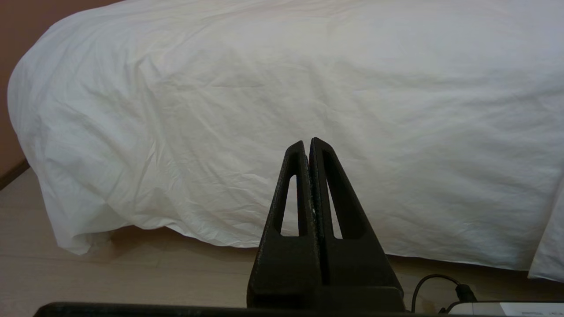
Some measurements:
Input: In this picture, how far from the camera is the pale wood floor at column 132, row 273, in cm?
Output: about 83.2 centimetres
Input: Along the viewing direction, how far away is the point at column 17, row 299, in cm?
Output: about 80.1 centimetres
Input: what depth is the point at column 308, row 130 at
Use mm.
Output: about 496 millimetres
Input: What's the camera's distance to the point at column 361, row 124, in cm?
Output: about 47.5 centimetres
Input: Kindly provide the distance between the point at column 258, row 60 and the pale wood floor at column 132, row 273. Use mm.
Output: about 726 millimetres
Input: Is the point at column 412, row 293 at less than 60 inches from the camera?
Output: yes
